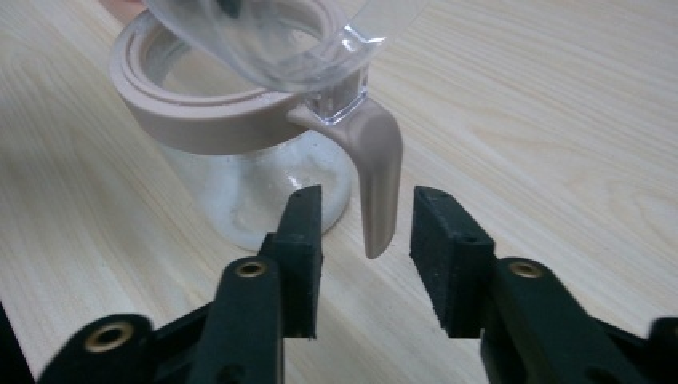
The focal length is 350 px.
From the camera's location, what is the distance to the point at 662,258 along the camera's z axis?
0.163 meters

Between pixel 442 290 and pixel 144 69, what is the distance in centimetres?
11.4

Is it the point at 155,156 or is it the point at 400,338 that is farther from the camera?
the point at 155,156

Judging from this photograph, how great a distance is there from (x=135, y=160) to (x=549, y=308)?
22.0 centimetres

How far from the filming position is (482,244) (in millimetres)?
72

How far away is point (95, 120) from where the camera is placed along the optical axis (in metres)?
0.228

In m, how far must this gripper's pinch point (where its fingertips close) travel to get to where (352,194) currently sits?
0.077

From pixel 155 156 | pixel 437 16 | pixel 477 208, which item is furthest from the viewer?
pixel 437 16

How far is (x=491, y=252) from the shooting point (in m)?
0.073

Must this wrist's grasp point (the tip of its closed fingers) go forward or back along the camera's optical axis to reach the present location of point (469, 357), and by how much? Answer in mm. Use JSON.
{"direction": "forward", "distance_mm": 30}

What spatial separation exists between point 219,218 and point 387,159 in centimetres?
11.3

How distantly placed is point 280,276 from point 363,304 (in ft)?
0.308

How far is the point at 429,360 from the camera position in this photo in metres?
0.142

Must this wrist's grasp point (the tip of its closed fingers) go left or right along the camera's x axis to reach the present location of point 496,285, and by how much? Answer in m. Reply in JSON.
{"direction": "right", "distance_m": 0.023}

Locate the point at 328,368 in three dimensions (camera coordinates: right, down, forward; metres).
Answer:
(-0.004, 0.073, 0.142)

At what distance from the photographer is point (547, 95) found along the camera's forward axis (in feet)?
0.744

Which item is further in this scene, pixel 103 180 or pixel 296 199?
pixel 103 180

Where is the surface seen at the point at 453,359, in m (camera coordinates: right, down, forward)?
(0.047, 0.069, 0.142)

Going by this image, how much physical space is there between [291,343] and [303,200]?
0.275 ft

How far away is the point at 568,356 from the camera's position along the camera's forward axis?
0.050 meters

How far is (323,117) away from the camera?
0.096m

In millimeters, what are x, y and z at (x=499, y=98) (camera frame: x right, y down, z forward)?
(106, -61, 226)

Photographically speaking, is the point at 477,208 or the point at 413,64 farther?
the point at 413,64

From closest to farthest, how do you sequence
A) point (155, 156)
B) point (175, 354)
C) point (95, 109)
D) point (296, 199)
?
point (175, 354) → point (296, 199) → point (155, 156) → point (95, 109)

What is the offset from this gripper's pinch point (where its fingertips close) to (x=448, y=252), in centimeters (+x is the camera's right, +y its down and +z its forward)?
(1.5, 0.7, -3.6)

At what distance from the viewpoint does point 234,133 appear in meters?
0.100
